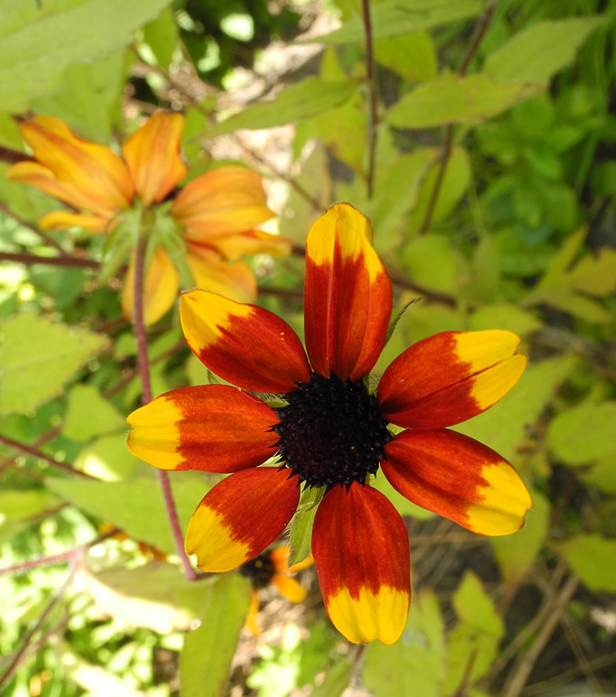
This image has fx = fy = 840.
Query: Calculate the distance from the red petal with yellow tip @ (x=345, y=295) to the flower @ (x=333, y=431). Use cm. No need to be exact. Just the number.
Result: 2
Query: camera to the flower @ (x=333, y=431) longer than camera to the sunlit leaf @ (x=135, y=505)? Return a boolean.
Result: false
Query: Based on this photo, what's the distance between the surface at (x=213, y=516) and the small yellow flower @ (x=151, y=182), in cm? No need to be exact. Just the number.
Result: 6
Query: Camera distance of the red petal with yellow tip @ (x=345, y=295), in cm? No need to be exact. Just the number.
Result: 10
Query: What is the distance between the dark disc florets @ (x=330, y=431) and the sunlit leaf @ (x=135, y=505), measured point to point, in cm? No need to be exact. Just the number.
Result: 4
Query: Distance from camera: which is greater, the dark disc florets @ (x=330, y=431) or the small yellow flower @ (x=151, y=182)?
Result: small yellow flower
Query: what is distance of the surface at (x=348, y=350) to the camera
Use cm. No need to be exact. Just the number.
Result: 10
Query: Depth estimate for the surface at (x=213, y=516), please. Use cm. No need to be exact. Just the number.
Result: 10
